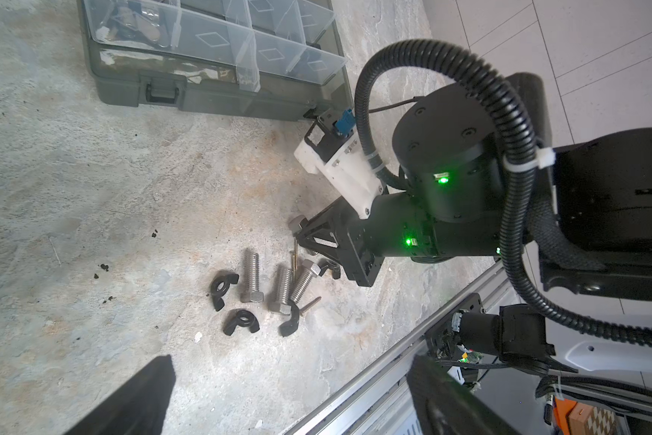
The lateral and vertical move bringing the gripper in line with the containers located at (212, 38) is 3.2 inches to the left and 5.3 inches up.
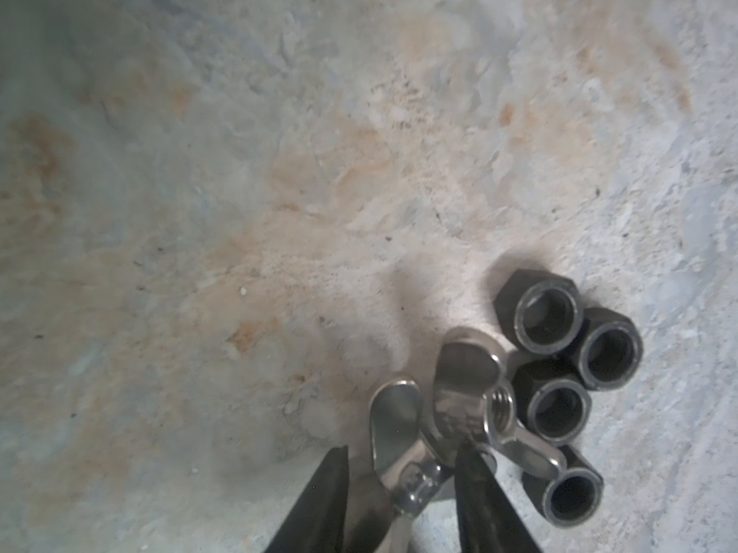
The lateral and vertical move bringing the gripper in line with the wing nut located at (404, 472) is 0.1 inches to the right and 0.2 inches down.
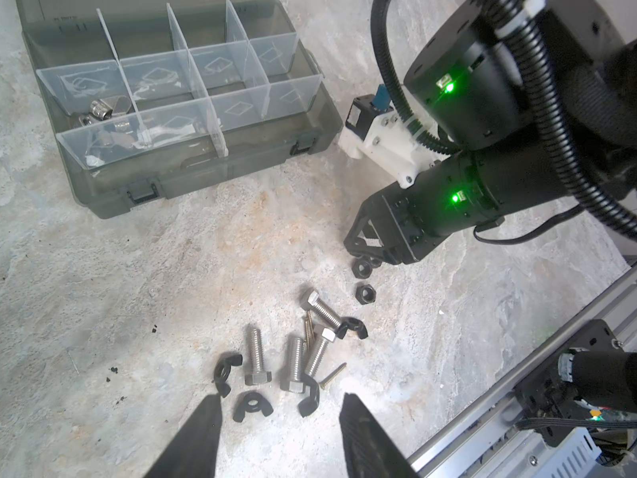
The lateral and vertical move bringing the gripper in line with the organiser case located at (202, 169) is 3.1 inches to the left and 1.5 inches up.
